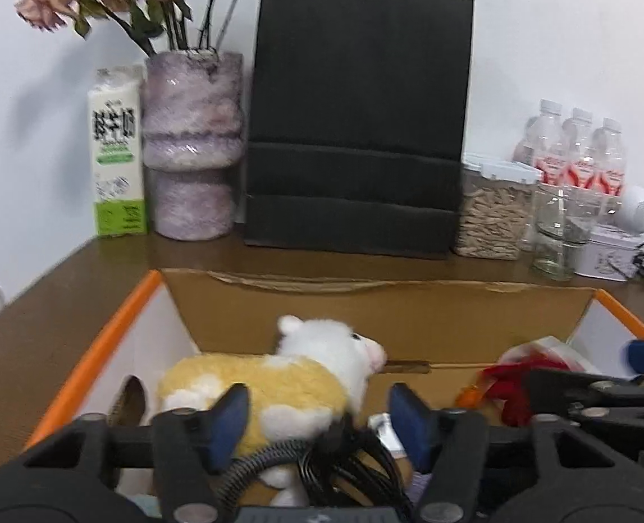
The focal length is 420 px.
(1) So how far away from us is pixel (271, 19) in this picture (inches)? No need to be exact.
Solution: I'd say 17 in.
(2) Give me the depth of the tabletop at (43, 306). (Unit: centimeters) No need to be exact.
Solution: 35 cm or so.
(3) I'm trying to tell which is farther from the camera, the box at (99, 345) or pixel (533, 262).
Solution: I think pixel (533, 262).
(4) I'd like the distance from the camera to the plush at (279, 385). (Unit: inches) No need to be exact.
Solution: It's roughly 7 in from the lens.
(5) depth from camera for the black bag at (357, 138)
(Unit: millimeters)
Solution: The depth is 474 mm.
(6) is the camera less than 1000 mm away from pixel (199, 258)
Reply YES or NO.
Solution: YES
